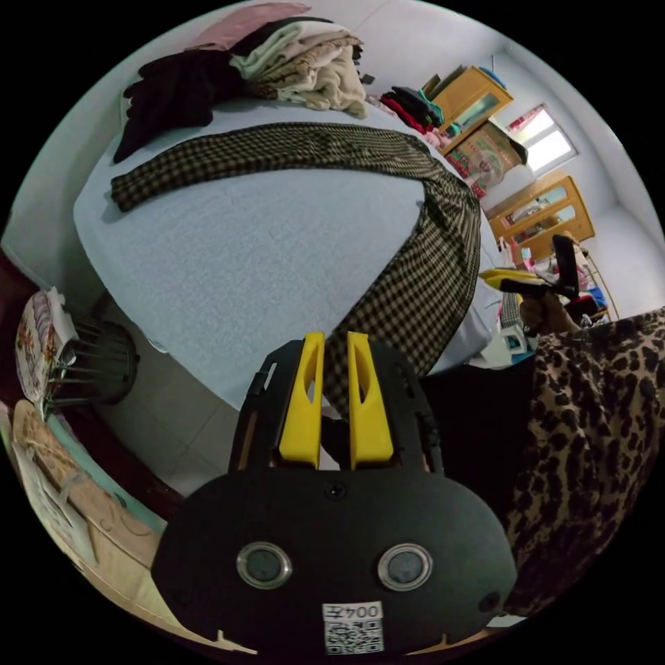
**Question:** Can you tell me whether the surface at [433, 346] or the surface at [389, 495] is closer to the camera? Answer in a sentence.
**Answer:** Out of the surface at [433, 346] and the surface at [389, 495], closest to the camera is the surface at [389, 495].

**Question:** please estimate depth for the surface at [409, 221]
Measure in meters. Round it. Answer in a sentence.
**Answer:** Looking through the camera, the surface at [409, 221] is about 0.34 metres away.

**Question:** what is distance of the surface at [389, 241] to the camera
Measure in meters. Round it. Answer in a sentence.
**Answer:** Relative to the camera, the surface at [389, 241] sits at a depth of 0.30 metres.

**Question:** Check which of the surface at [348, 235] and the surface at [463, 251] is farther from the camera. Answer in a sentence.
**Answer:** Comparing the surface at [348, 235] with the surface at [463, 251], the object at greater depth is the surface at [463, 251].

**Question:** For this image, determine the depth of the surface at [270, 274]. Measure in meters. Round it. Answer in a sentence.
**Answer:** The surface at [270, 274] appears at a camera distance of 0.21 metres.

**Question:** how far away is the surface at [389, 241] from the surface at [348, 235]
Measure in meters. Round it. Answer in a sentence.
**Answer:** The distance of the surface at [348, 235] from the surface at [389, 241] is about 0.08 metres.

